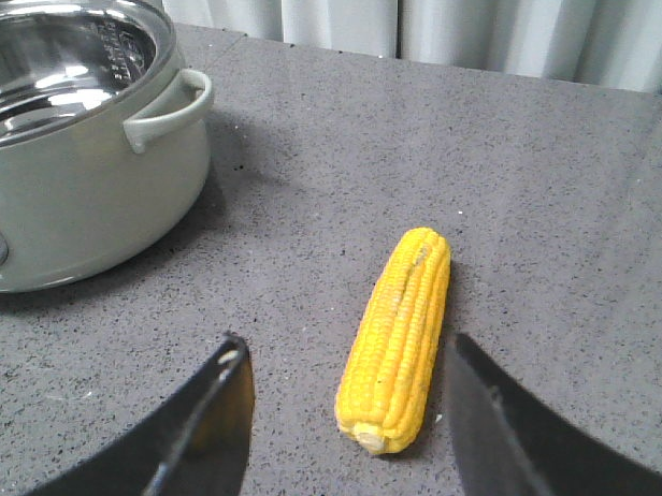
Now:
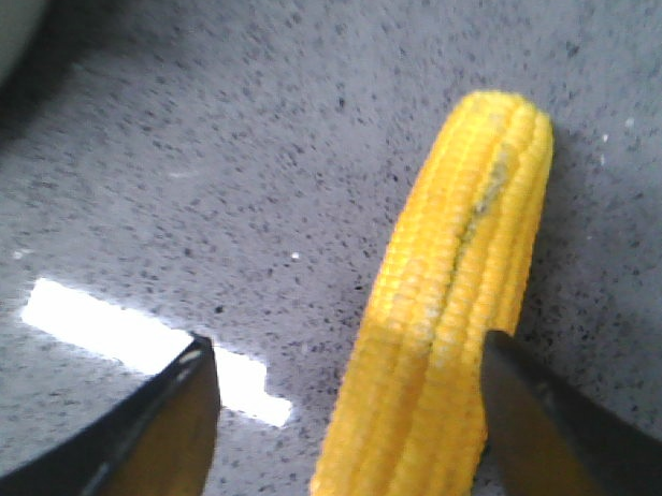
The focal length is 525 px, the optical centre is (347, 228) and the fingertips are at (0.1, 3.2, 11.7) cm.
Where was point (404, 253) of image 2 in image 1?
[381, 286]
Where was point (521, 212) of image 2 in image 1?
[435, 268]
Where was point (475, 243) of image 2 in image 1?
[414, 275]
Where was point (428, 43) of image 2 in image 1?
[387, 228]
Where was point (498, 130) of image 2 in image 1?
[421, 238]
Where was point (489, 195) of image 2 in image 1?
[419, 258]
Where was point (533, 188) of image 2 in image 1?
[441, 262]
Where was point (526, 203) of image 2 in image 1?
[437, 265]
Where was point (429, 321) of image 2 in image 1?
[394, 308]
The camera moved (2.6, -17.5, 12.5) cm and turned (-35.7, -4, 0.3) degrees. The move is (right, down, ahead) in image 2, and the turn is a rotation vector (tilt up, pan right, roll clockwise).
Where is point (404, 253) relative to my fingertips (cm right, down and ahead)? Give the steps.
Same point in image 1: (381, 286)
Lens distortion: small
Without the rotation = (381, 286) rotated by (35.7, 4, -0.3) degrees = (426, -69)
Disparity in y = -69 - 253 = -322 px
Pixels from centre = -69 - 228 = -297 px
Depth = (focal length * move down - pixels from centre * move ahead) / disparity = (525 * (-17.5) - (-297) * 12.5) / (-322) = (-9187.5 - (-3712.5)) / (-322) = -5475 / (-322) = 17.0 cm
Right of the camera = (x - centre x) * depth / focal length = (404 - 347) * 17.0 / 525 = 1.8 cm
Down from the camera = (y - centre y) * depth / focal length = (253 - 228) * 17.0 / 525 = 0.8 cm
Offset = (right, down, depth) - fingertips = (1.8, 0.8, 17.0) - (0.1, 3.2, 11.7) = (1.7, -2.4, 5.3) cm
Between the fingers? no
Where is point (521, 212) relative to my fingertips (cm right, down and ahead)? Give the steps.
Same point in image 1: (435, 268)
Lens distortion: small
Without the rotation = (435, 268) rotated by (35.7, 4, -0.3) degrees = (492, -95)
Disparity in y = -95 - 212 = -307 px
Pixels from centre = -95 - 228 = -323 px
Depth = (focal length * move down - pixels from centre * move ahead) / disparity = (525 * (-17.5) - (-323) * 12.5) / (-307) = (-9187.5 - (-4037.5)) / (-307) = -5150 / (-307) = 16.8 cm
Right of the camera = (x - centre x) * depth / focal length = (521 - 347) * 16.8 / 525 = 5.6 cm
Down from the camera = (y - centre y) * depth / focal length = (212 - 228) * 16.8 / 525 = -0.5 cm
Offset = (right, down, depth) - fingertips = (5.6, -0.5, 16.8) - (0.1, 3.2, 11.7) = (5.5, -3.7, 5.1) cm
Between the fingers? no
